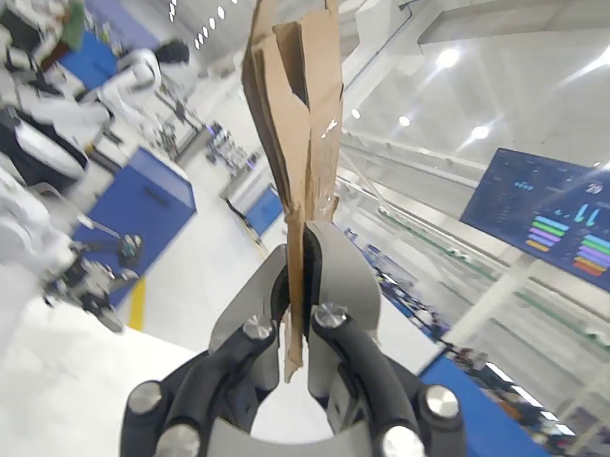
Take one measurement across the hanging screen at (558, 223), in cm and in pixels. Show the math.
Physical size ≈ 87.4 cm
Edges: (541, 260), (586, 167)
Size in pixels = √((586 - 541)² + (260 - 167)²) = 103 px
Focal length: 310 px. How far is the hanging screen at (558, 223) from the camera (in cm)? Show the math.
Depth = focal length · physical size / size in pixels = 310 · 87.4 / 103 = 263.0 cm
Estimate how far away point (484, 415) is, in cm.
247.1
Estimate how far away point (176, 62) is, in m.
2.340
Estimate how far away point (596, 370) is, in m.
3.440
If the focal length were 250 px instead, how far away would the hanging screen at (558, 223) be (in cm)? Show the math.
Depth = focal length · physical size / size in pixels = 250 · 87.4 / 103 = 212.1 cm
